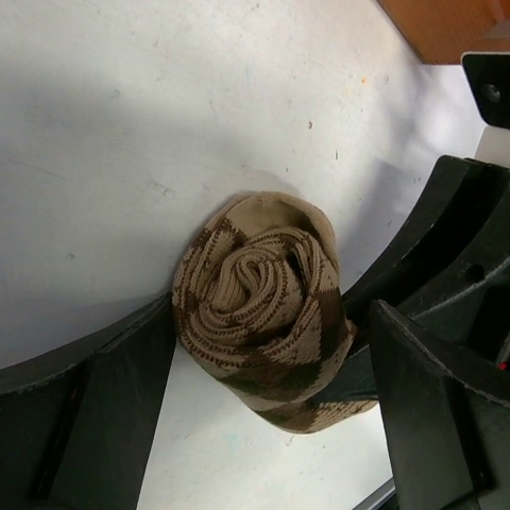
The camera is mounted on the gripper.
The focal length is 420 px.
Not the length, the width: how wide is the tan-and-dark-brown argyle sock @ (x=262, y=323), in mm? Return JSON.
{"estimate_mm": 58}
